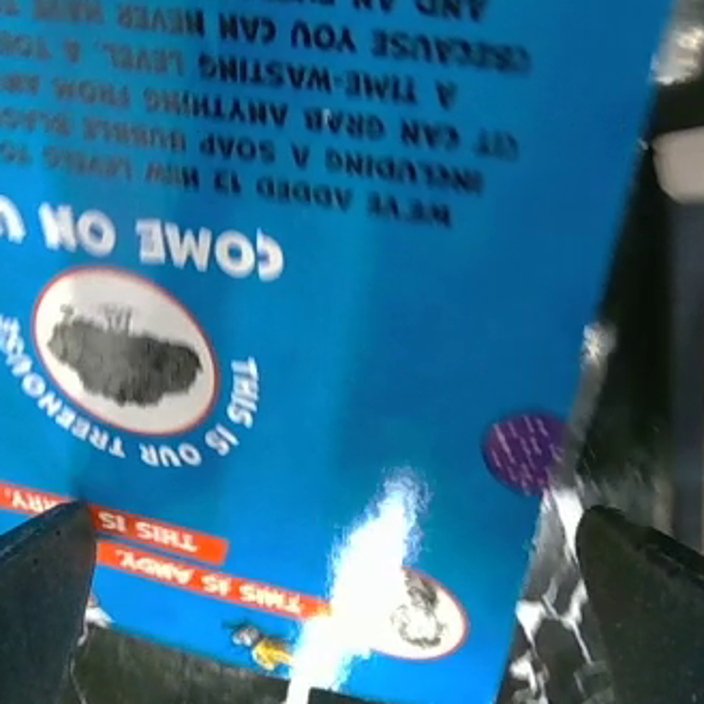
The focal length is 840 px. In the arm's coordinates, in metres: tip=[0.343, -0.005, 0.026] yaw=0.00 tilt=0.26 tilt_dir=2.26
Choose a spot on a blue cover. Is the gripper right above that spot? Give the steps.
Blue cover: pixel (195, 219)
Where the gripper would land: (343, 522)
Offset right in the image ~ -0.017 m
Offset up in the image ~ 0.061 m
Image right, in the arm's axes = (cos(yaw), sin(yaw)) = (cos(0.00), sin(0.00)) = (1.000, 0.000)
Image up, in the arm's axes = (-sin(yaw), cos(yaw)) = (0.000, 1.000)
Move = offset right * image right + offset up * image up = -0.017 * (1.000, 0.000) + 0.061 * (0.000, 1.000) = (-0.017, 0.061) m
New position = tip + move = (0.343, -0.005) + (-0.017, 0.061) = (0.326, 0.056) m
Distance to move = sqrt((-0.017)**2 + 0.061**2) = 0.063 m
Lined up (within 0.02 m)? 0.063 >= 0.02, so no
